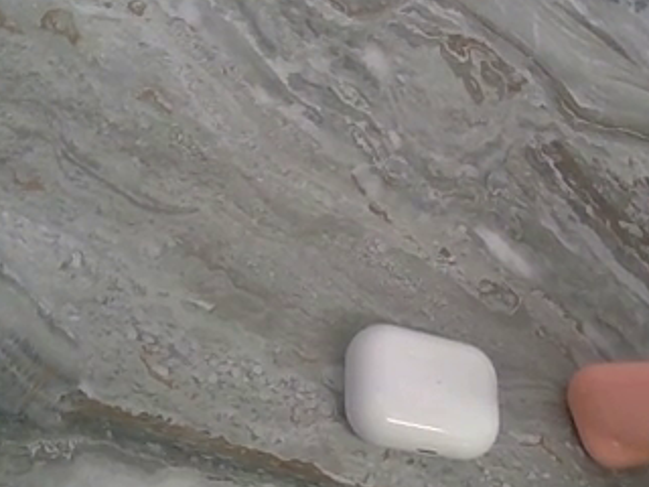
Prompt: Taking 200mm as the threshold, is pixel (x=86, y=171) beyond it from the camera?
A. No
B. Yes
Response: B

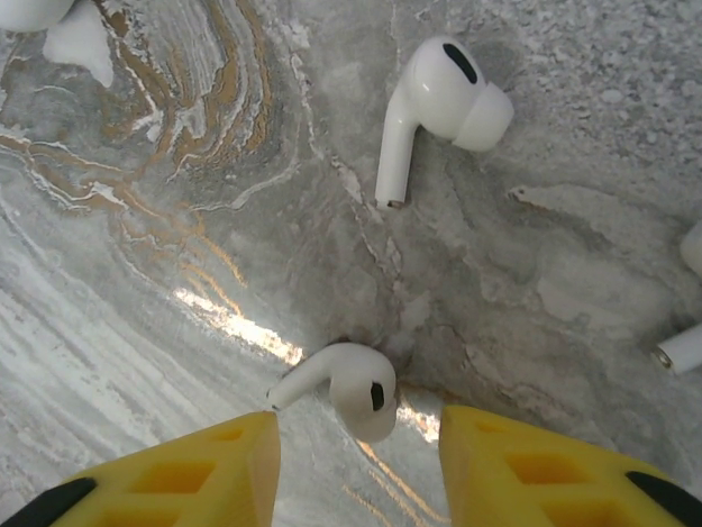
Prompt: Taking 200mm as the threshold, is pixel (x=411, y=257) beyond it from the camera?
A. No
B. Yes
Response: A

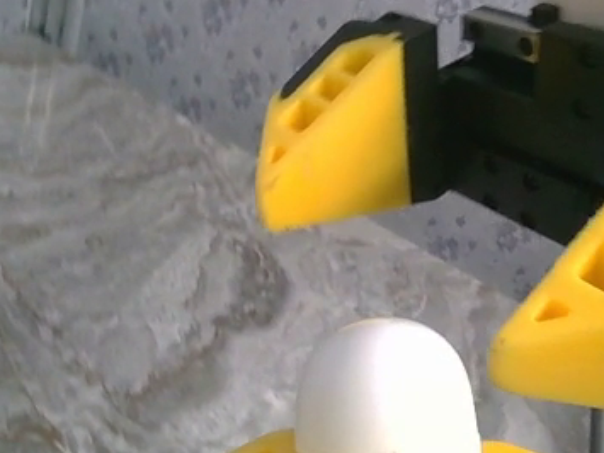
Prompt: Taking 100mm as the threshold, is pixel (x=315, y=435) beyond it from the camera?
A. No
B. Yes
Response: A

